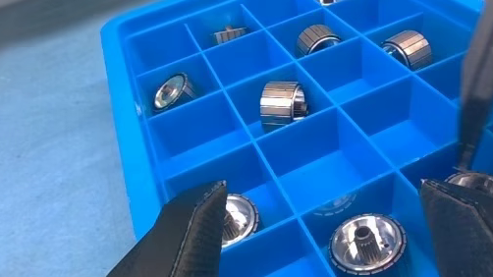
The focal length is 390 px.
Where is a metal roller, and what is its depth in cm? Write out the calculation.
Location: (285, 103)
Endpoints: (259, 108), (304, 97)
Size in the image = sqrt((304 - 259)^2 + (108 - 97)^2) = 46 px
Real size: about 2.9 cm
Distance = focal length * real size / size in the image = 390 * 2.9 / 46 = 24.6 cm
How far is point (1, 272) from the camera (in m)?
0.223
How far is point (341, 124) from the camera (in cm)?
22.3
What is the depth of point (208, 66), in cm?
27.7
